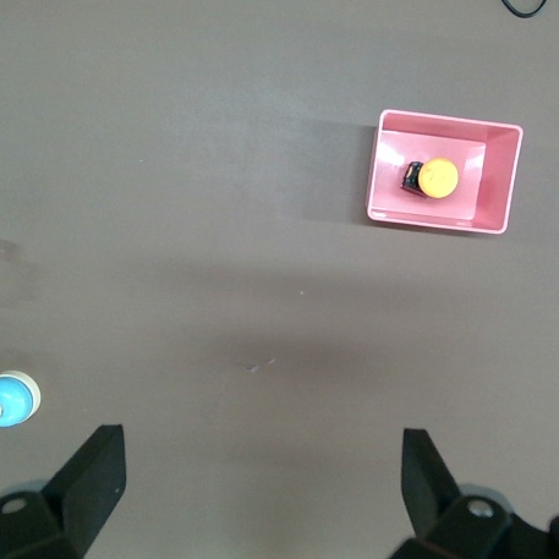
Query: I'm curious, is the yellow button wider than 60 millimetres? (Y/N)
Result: N
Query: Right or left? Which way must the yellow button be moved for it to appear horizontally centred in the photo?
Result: left
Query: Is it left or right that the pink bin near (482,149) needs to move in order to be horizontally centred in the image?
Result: left
